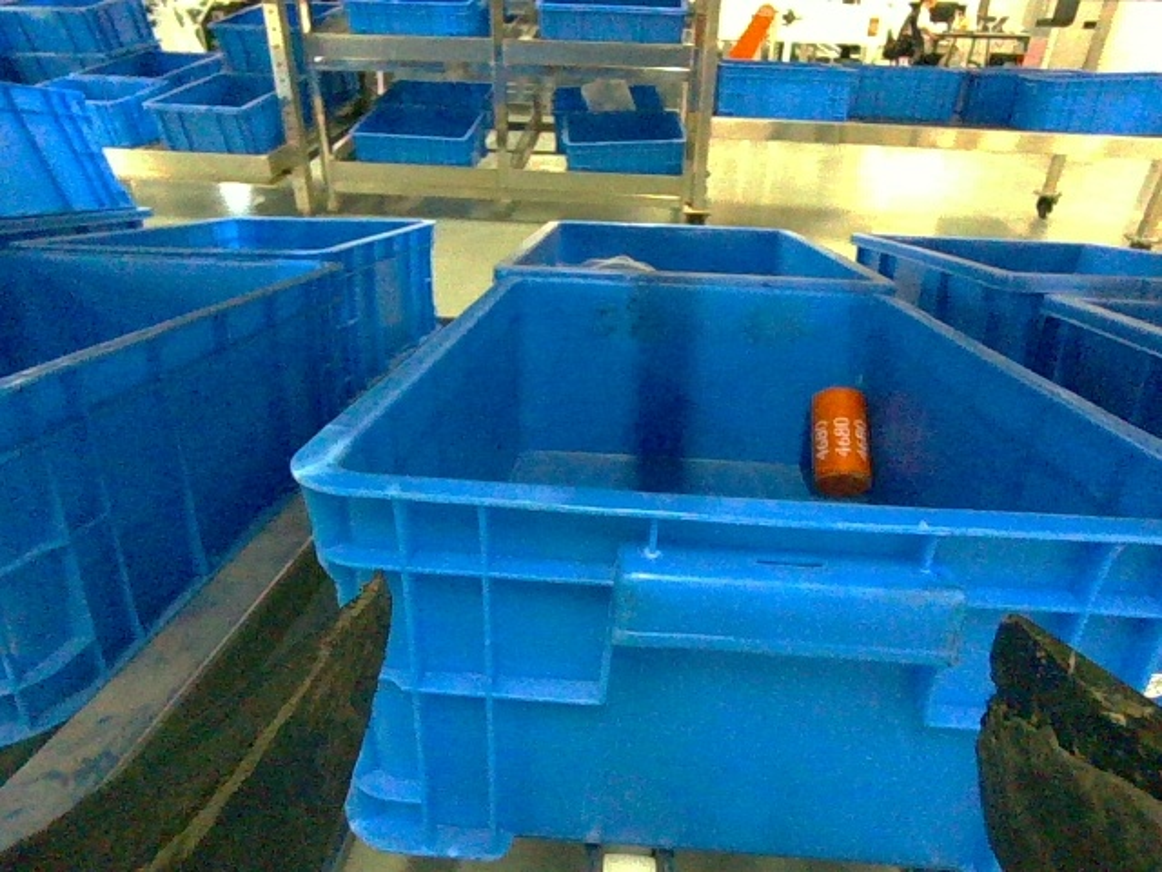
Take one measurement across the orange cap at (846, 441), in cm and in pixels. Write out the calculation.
Actual size ≈ 4.3 cm
Endpoints: (811, 444), (867, 440)
Size in the image = √((867 − 811)² + (444 − 440)²) = 56 px
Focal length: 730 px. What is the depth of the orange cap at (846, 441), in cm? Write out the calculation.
Depth = focal length × actual size ÷ size in the image = 730 × 4.3 ÷ 56 = 56.1 cm
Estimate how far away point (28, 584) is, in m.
0.318
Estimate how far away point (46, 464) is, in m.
0.319
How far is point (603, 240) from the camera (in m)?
1.021
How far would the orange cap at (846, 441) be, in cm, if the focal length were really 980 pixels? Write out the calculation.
Depth = focal length × actual size ÷ size in the image = 980 × 4.3 ÷ 56 = 75.2 cm
